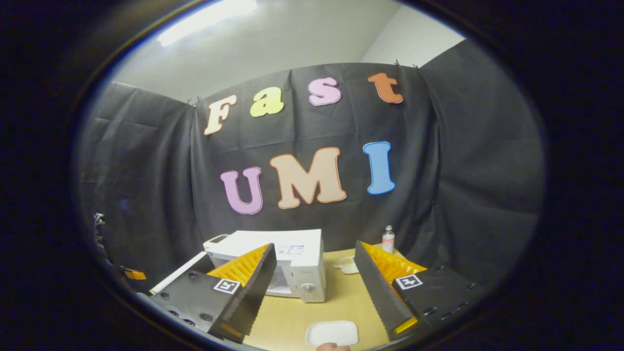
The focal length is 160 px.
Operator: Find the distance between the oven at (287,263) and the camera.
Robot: Somewhere near 15.7 in.
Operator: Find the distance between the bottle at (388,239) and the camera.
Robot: Somewhere near 25.4 in.
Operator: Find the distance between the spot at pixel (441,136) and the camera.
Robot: Somewhere near 26.5 in.
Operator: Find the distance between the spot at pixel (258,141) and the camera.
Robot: Somewhere near 32.3 in.
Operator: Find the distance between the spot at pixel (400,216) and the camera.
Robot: Somewhere near 30.6 in.
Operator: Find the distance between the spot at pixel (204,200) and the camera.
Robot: Somewhere near 33.9 in.
